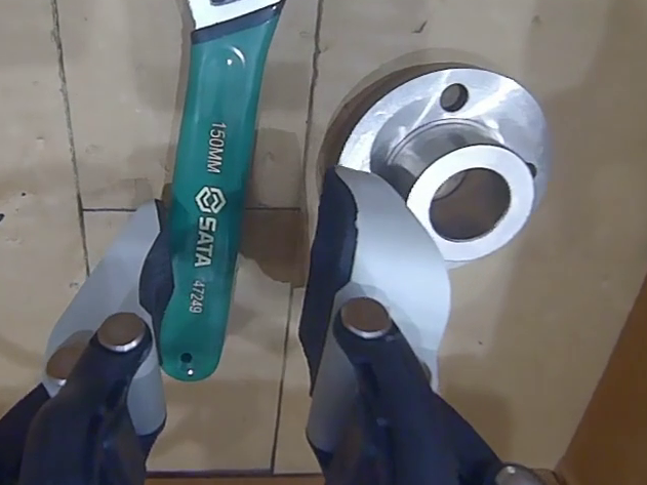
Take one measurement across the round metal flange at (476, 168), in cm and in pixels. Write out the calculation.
Actual size ≈ 4.8 cm
Edge pixels: (384, 88), (530, 214)
Size in pixels = √((530 - 384)² + (214 - 88)²) = 193 px
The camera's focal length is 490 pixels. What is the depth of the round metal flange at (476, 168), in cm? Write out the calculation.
Depth = focal length × actual size / size in pixels = 490 × 4.8 / 193 = 12.2 cm
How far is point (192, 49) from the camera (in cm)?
11.5
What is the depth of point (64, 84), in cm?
12.1
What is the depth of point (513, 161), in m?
0.113
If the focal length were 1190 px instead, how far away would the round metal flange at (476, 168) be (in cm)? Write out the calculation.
Depth = focal length × actual size / size in pixels = 1190 × 4.8 / 193 = 29.6 cm
